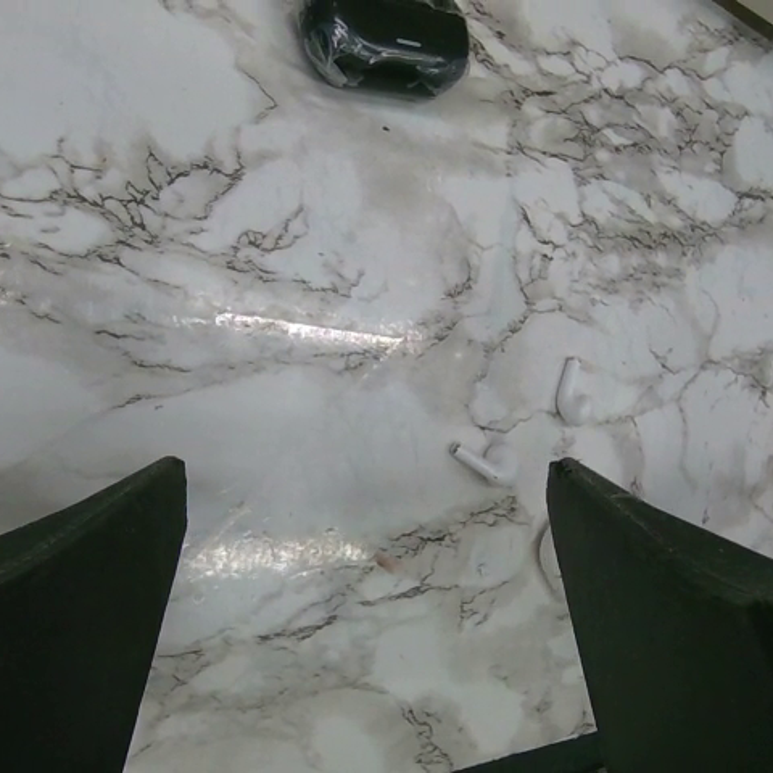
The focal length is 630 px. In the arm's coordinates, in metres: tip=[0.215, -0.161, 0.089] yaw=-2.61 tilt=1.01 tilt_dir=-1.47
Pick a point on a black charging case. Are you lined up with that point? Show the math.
Black charging case: pixel (401, 47)
Where the gripper would land if it went straight down: (248, 450)
Offset right in the image ≈ 0.043 m
Offset up in the image ≈ 0.138 m
Image right, in the arm's axes = (cos(yaw), sin(yaw)) = (cos(-2.61), sin(-2.61)) = (-0.862, -0.507)
Image up, in the arm's axes = (-sin(yaw), cos(yaw)) = (0.507, -0.862)
Move = offset right × image right + offset up × image up = 0.043 × (-0.862, -0.507) + 0.138 × (0.507, -0.862) = (0.033, -0.141) m
Target = tip + move = (0.215, -0.161) + (0.033, -0.141) = (0.248, -0.302) m
Length of the move = √(0.033² + (-0.141)²) = 0.145 m
Lined up (within 0.02 m)? 0.145 ≥ 0.02, so no
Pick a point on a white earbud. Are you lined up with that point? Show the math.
White earbud: pixel (498, 462)
Where the gripper would land if it went straight down: (248, 450)
Offset right in the image ≈ 0.110 m
Offset up in the image ≈ -0.010 m
Image right, in the arm's axes = (cos(yaw), sin(yaw)) = (cos(-2.61), sin(-2.61)) = (-0.862, -0.507)
Image up, in the arm's axes = (-sin(yaw), cos(yaw)) = (0.507, -0.862)
Move = offset right × image right + offset up × image up = 0.110 × (-0.862, -0.507) + (-0.010) × (0.507, -0.862) = (-0.100, -0.047) m
Target = tip + move = (0.215, -0.161) + (-0.100, -0.047) = (0.115, -0.208) m
Length of the move = √((-0.100)² + (-0.047)²) = 0.110 m
Lined up (within 0.02 m)? 0.110 ≥ 0.02, so no
